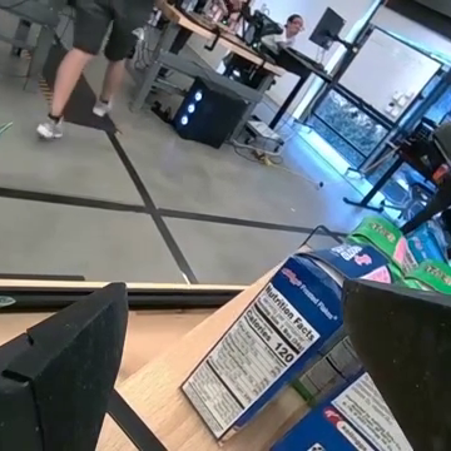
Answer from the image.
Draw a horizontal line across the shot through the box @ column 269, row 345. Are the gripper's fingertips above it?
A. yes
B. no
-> A
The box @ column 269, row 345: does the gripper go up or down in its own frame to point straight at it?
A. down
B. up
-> A
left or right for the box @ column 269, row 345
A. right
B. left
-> A
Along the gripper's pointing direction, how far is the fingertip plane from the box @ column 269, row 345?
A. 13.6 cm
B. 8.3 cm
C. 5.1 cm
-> B
